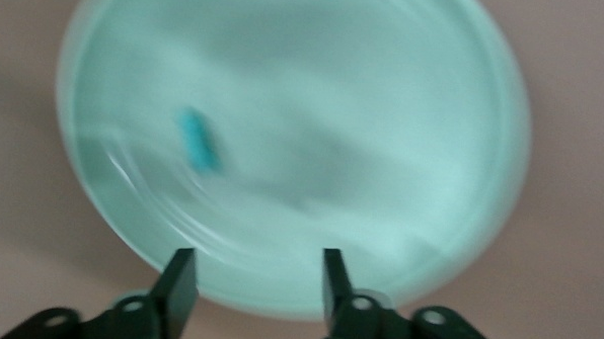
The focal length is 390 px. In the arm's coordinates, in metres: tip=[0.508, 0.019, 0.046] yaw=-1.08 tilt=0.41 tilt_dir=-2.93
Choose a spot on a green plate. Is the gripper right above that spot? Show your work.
Green plate: pixel (353, 85)
Going straight down, the gripper lands at: (274, 191)
Gap right in the picture ≈ 0.037 m
Gap up in the picture ≈ 0.061 m
Picture right, in the arm's axes = (cos(yaw), sin(yaw)) = (cos(-1.08), sin(-1.08)) = (0.471, -0.882)
Picture up, in the arm's axes = (-sin(yaw), cos(yaw)) = (0.882, 0.471)
Move = gap right * picture right + gap up * picture up = 0.037 * (0.471, -0.882) + 0.061 * (0.882, 0.471) = (0.071, -0.004) m
Target = tip + move = (0.508, 0.019) + (0.071, -0.004) = (0.579, 0.015) m
Length of the move = sqrt(0.071^2 + (-0.004)^2) = 0.071 m
Lined up (within 0.02 m)? 0.071 >= 0.02, so no
